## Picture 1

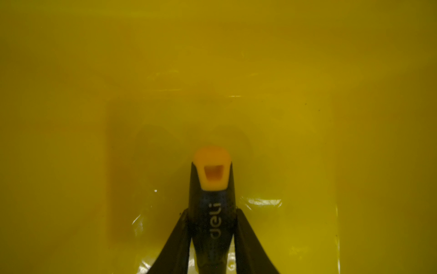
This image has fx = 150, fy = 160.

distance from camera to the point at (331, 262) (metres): 0.112
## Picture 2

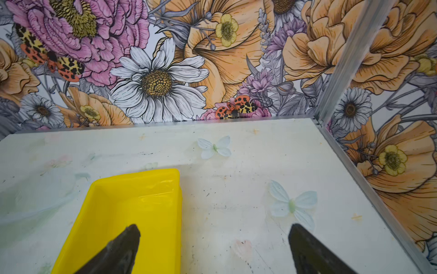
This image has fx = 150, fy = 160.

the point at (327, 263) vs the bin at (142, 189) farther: bin at (142, 189)
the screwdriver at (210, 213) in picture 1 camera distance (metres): 0.077
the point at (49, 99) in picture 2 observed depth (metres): 0.524
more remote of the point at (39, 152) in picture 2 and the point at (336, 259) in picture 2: point at (39, 152) in picture 2
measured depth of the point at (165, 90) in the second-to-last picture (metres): 0.090
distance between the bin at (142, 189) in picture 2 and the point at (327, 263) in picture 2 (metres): 0.349
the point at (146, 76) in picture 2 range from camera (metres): 0.474
